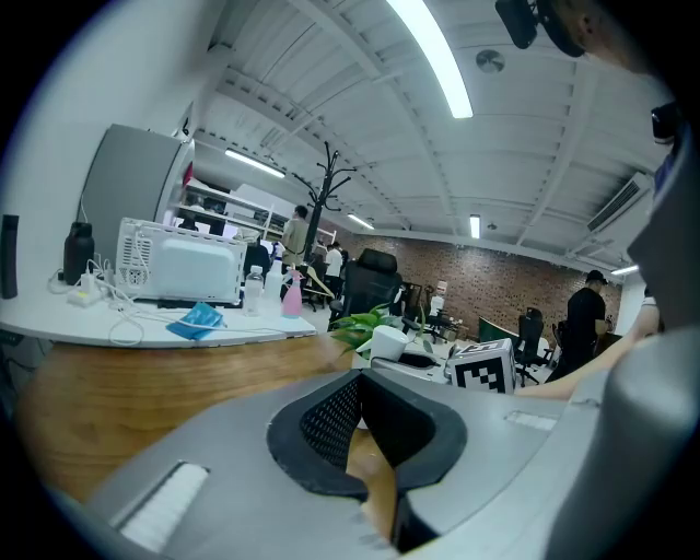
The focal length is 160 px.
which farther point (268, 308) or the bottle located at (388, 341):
point (268, 308)
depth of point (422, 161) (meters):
2.017
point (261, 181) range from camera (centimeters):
328.1
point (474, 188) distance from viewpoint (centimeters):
215.9
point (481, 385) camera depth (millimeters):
139
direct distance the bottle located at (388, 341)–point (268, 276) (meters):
0.639
